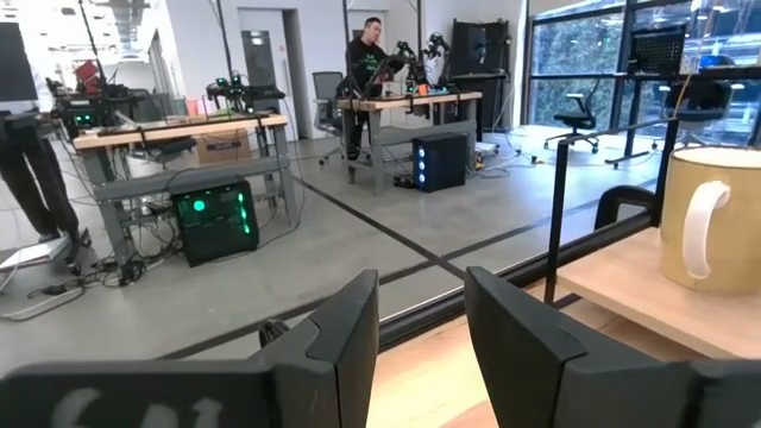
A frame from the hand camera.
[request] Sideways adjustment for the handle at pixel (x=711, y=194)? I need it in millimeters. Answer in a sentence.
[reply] The arm's lateral step to align the jaws with the handle at pixel (x=711, y=194) is 246 millimeters right.
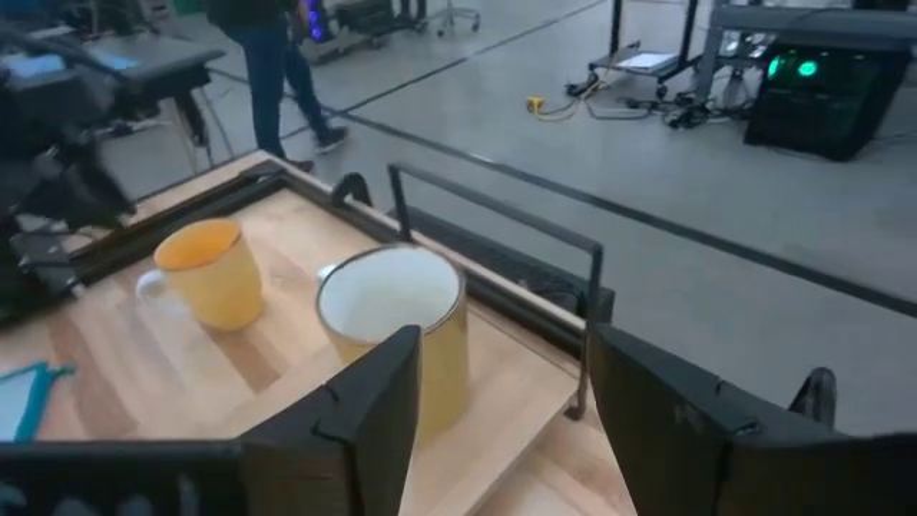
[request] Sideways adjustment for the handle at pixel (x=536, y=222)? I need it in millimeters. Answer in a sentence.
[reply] The arm's lateral step to align the jaws with the handle at pixel (x=536, y=222) is 38 millimeters right.
